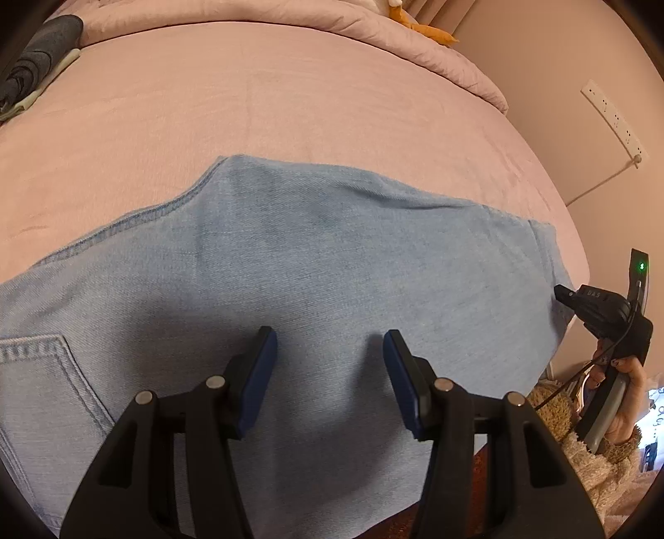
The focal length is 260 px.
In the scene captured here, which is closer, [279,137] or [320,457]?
[320,457]

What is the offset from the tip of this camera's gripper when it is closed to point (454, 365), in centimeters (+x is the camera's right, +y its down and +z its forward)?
(7.2, 2.0, 0.1)

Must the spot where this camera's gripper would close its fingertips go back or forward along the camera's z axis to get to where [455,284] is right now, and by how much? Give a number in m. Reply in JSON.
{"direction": "forward", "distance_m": 0.027}

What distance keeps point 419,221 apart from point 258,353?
136 mm

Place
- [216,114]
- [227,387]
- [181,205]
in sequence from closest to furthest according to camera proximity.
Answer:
[227,387] → [181,205] → [216,114]

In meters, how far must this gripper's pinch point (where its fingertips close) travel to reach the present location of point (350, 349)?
0.019

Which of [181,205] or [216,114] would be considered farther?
[216,114]

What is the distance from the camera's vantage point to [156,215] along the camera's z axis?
4.01 inches

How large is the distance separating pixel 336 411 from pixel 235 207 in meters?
0.107

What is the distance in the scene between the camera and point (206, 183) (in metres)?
0.118

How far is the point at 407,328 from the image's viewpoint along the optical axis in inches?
5.12

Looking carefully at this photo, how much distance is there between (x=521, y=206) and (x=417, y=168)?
0.212m

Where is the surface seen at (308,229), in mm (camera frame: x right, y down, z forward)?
(-13, -22, 131)

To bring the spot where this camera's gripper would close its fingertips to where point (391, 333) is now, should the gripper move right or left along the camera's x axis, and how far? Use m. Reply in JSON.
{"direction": "right", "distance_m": 0.026}

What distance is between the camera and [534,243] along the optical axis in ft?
0.820

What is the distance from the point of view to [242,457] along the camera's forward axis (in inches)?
3.07

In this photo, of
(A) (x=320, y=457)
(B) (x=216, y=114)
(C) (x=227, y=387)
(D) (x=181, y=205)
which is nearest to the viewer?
(C) (x=227, y=387)

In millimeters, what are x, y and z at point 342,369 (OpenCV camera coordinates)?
(5, 44, 109)

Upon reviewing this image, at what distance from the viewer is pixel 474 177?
0.248 m

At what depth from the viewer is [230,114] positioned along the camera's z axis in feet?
0.506

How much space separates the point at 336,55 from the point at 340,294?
0.380 metres

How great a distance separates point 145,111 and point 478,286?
0.292 metres

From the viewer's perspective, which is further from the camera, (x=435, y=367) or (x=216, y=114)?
(x=216, y=114)

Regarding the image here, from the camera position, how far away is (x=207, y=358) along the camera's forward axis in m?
0.090

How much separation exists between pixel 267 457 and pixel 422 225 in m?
0.164

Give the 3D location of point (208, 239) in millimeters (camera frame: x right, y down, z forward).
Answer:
(-58, -15, 108)

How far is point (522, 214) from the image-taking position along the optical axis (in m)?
0.272
